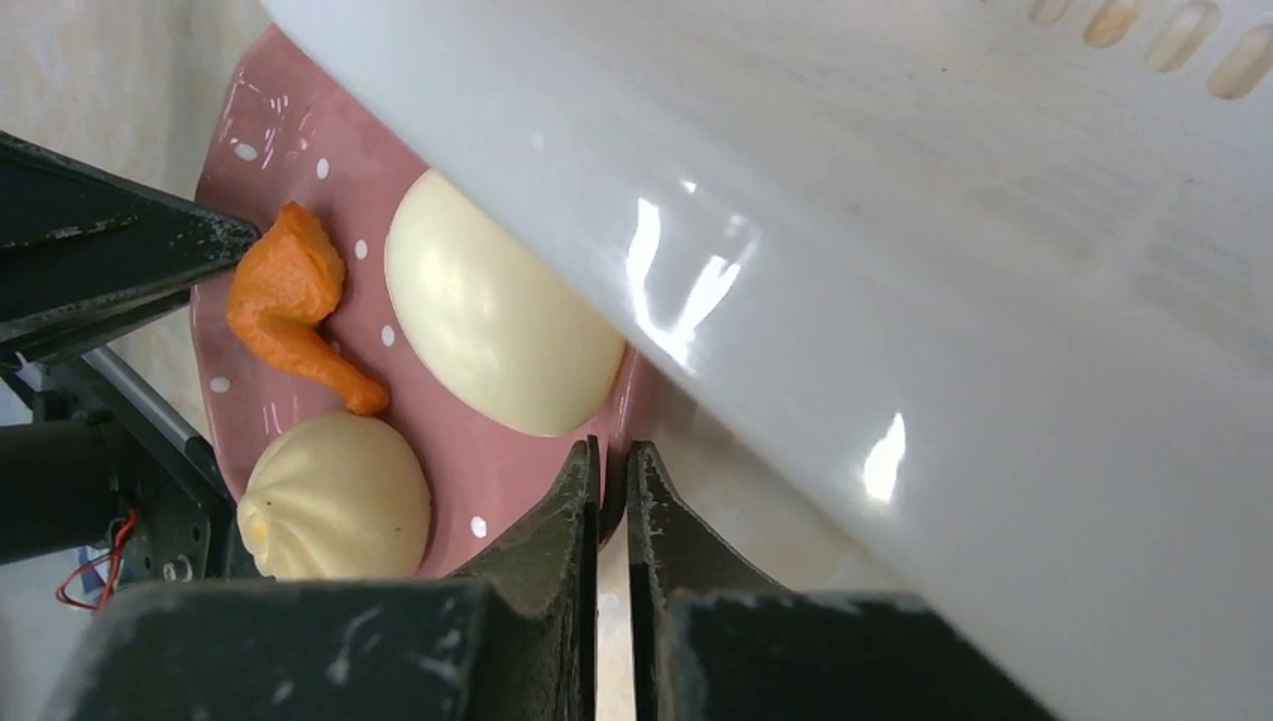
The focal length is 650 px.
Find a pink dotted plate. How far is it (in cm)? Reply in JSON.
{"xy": [302, 149], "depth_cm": 21.5}
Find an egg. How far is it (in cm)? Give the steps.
Location: (515, 344)
Endpoints: (389, 233), (595, 413)
Apparent size = sqrt((595 - 389)^2 + (413 - 233)^2) = 274 px
Real size: about 5.5 cm
Distance = focal length * real size / apparent size = 650 * 5.5 / 274 = 13.0 cm
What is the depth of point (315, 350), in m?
0.201
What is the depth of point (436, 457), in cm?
19.3
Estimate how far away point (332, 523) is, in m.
0.170
